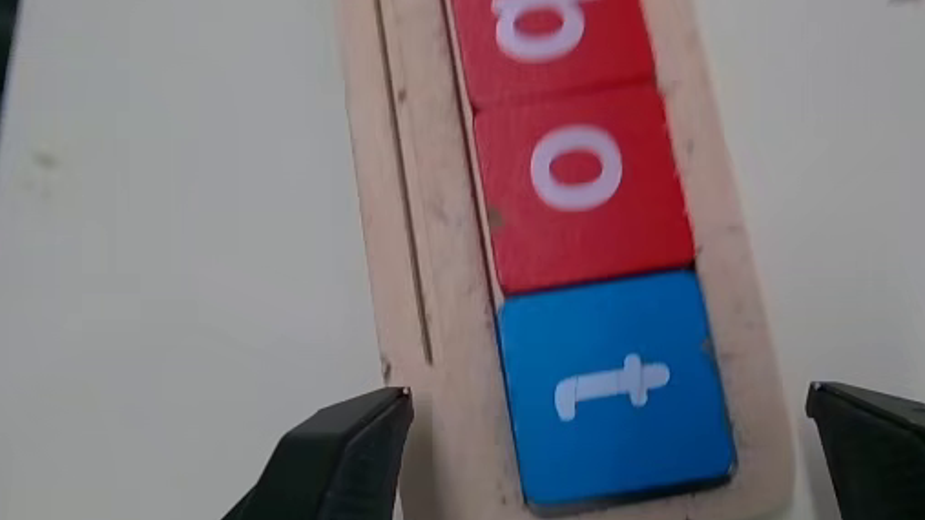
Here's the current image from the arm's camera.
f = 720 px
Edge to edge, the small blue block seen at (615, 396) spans 3.2 centimeters.
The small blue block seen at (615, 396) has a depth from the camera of 10.9 centimeters.
